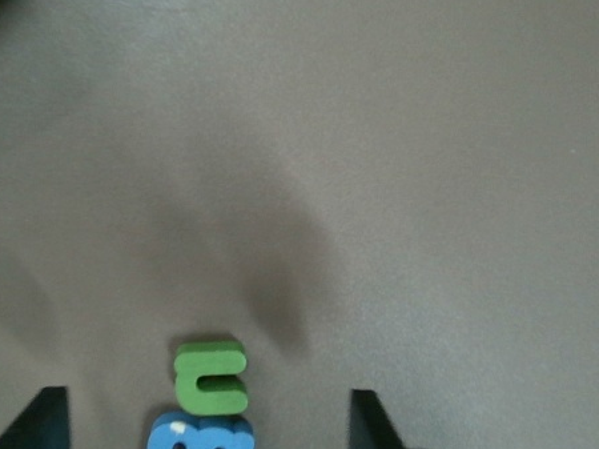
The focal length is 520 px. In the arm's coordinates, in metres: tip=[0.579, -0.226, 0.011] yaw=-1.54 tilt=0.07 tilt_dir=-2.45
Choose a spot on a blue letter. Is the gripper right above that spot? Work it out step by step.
Blue letter: pixel (217, 433)
Spot straight below the gripper: (209, 402)
Gap right in the picture ≈ 0.003 m
Gap up in the picture ≈ -0.012 m
Picture right, in the arm's axes = (cos(yaw), sin(yaw)) = (cos(-1.54), sin(-1.54)) = (0.031, -1.000)
Picture up, in the arm's axes = (-sin(yaw), cos(yaw)) = (1.000, 0.031)
Move = gap right × picture right + gap up × picture up = 0.003 × (0.031, -1.000) + (-0.012) × (1.000, 0.031) = (-0.012, -0.003) m
Target = tip + move = (0.579, -0.226) + (-0.012, -0.003) = (0.567, -0.229) m
Distance to move = √((-0.012)² + (-0.003)²) = 0.012 m
Lined up (within 0.02 m)? 0.012 < 0.02, so yes
